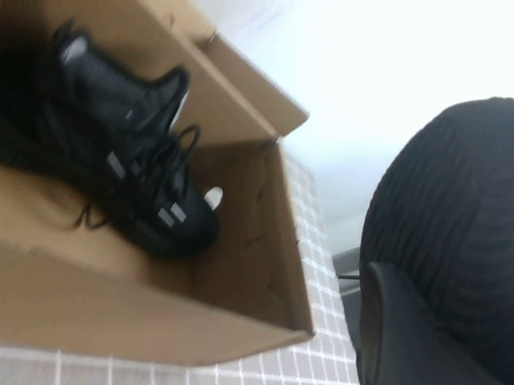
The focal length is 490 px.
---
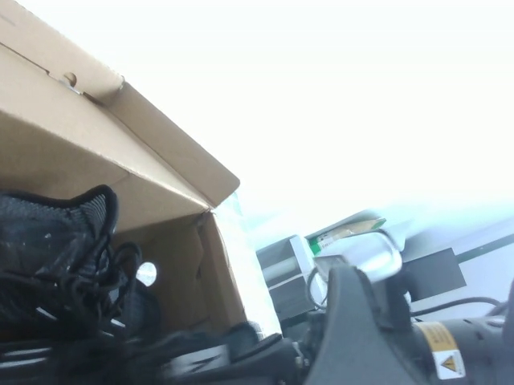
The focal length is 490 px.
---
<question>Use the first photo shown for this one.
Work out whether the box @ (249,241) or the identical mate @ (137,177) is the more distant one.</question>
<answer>box</answer>
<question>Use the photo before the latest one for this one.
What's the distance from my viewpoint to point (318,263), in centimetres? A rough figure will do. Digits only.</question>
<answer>87</answer>
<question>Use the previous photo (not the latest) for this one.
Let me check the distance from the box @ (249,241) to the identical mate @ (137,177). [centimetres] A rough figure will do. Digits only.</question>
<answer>16</answer>
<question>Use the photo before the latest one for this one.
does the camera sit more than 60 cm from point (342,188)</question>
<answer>yes</answer>
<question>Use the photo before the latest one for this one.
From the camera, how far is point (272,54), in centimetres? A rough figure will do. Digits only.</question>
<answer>71</answer>
